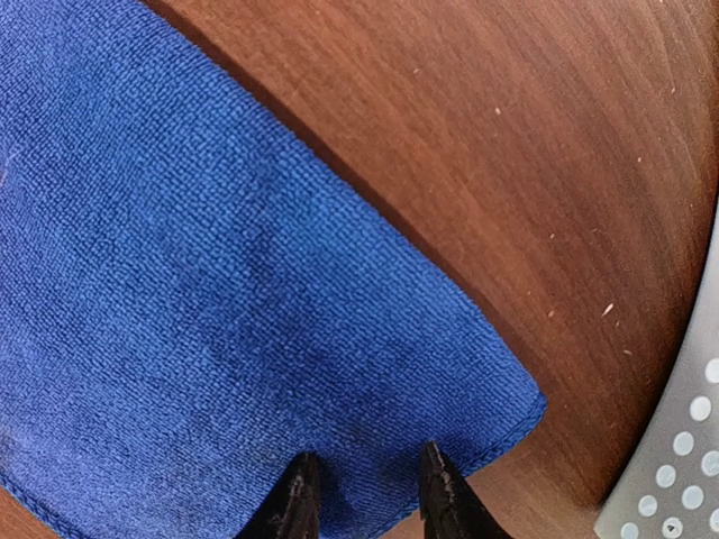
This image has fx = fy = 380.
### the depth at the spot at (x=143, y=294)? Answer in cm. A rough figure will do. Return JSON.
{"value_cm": 8}

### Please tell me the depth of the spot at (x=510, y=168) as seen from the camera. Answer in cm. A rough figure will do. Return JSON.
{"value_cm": 9}

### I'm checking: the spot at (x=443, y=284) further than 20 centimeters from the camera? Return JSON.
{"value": false}

